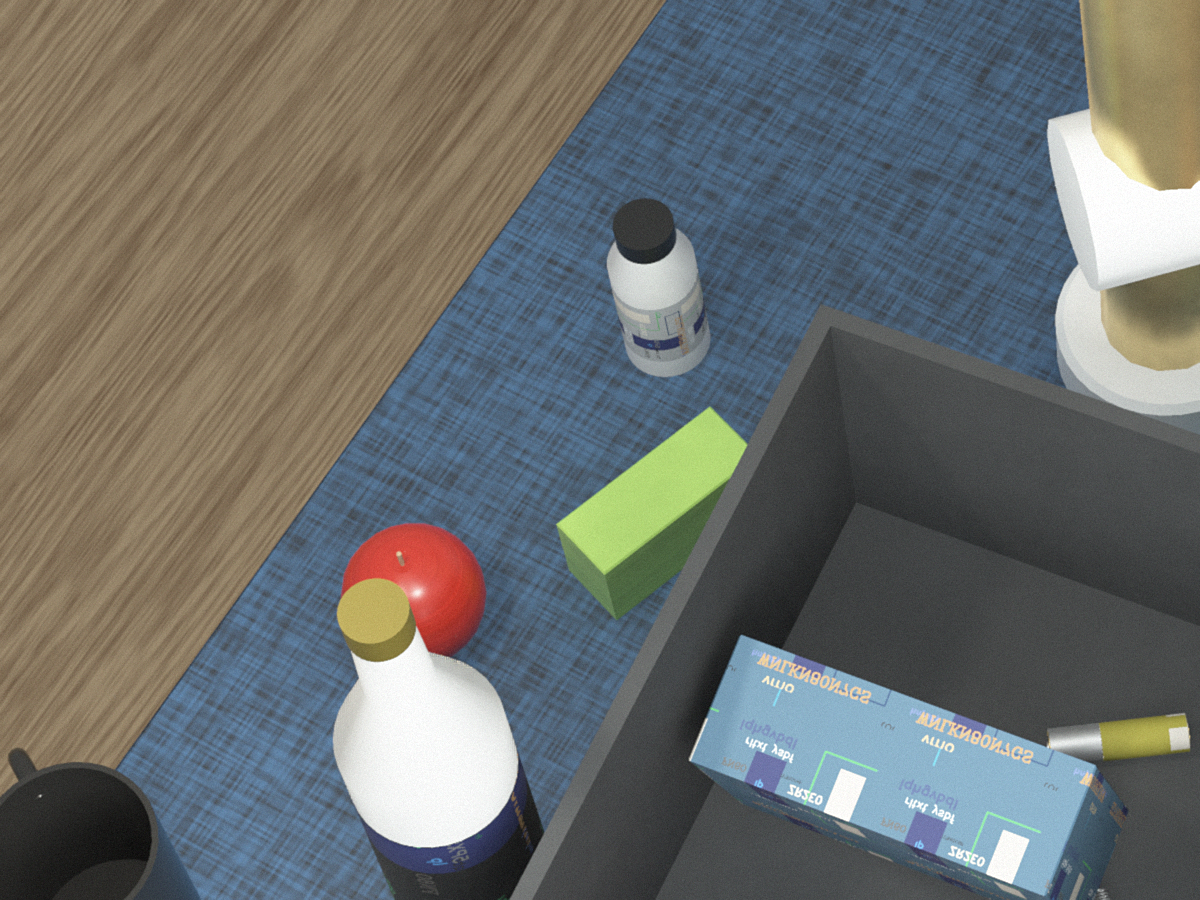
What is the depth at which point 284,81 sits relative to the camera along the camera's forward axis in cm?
325.3

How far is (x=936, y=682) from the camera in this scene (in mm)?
1920

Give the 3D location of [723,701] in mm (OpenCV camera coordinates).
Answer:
(56, 113, 1803)

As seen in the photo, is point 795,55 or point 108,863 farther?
point 795,55

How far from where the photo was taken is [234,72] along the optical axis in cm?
326.4

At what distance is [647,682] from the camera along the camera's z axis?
175.6cm

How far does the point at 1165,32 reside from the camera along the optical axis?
1744mm

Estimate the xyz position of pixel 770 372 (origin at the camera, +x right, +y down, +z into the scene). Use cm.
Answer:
(8.6, -3.9, 202.1)

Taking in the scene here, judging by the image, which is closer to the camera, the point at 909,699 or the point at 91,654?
the point at 909,699

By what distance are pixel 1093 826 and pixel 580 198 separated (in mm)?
484

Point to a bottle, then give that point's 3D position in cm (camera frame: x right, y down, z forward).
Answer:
(429,760), at (-7.2, 13.2, 170.0)

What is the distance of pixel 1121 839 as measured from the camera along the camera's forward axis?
6.128 feet

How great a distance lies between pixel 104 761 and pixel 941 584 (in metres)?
1.161

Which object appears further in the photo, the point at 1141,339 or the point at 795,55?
the point at 795,55

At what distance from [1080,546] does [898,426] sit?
10.6 centimetres

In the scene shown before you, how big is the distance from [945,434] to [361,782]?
33.9cm

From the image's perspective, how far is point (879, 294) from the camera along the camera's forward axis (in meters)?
2.036

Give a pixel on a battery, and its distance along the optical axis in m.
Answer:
(1122, 738), 1.874 m

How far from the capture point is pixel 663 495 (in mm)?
1937
